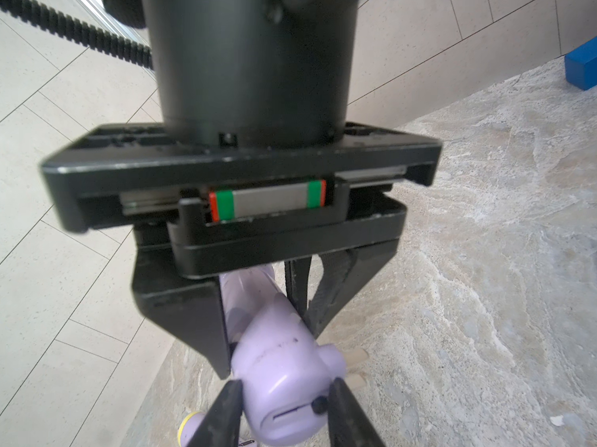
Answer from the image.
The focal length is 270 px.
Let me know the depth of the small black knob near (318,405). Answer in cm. 9.7 cm
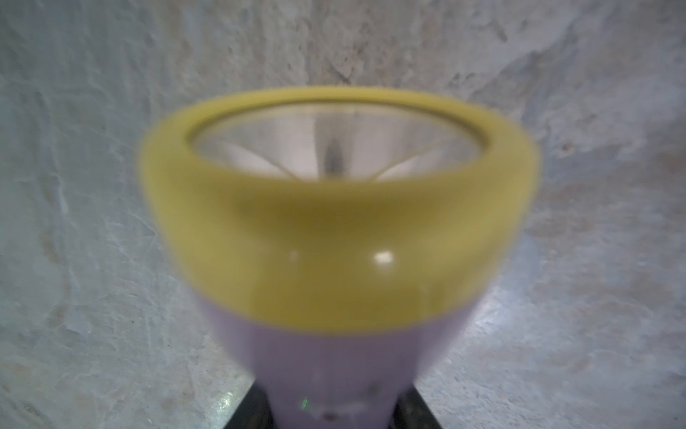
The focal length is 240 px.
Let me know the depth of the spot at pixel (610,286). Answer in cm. 8.0 cm
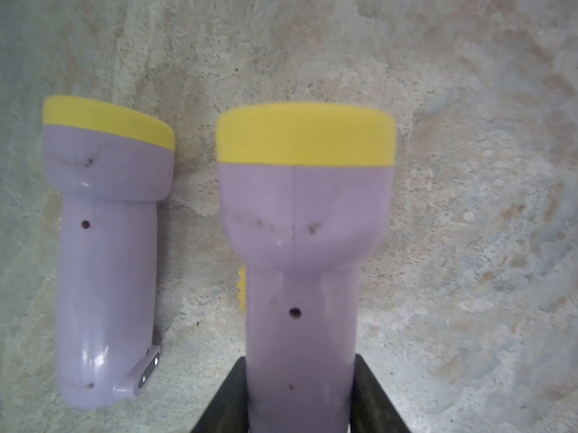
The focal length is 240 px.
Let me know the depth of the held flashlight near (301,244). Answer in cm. 5.9 cm
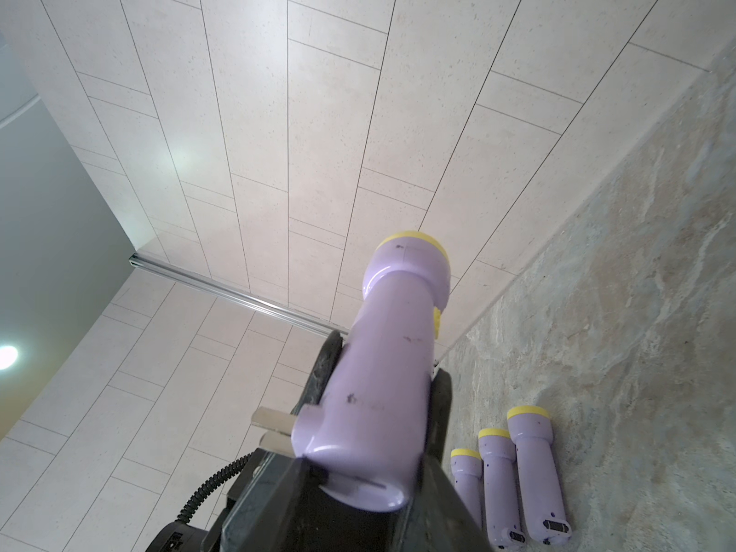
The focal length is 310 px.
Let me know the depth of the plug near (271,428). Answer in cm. 10.2 cm
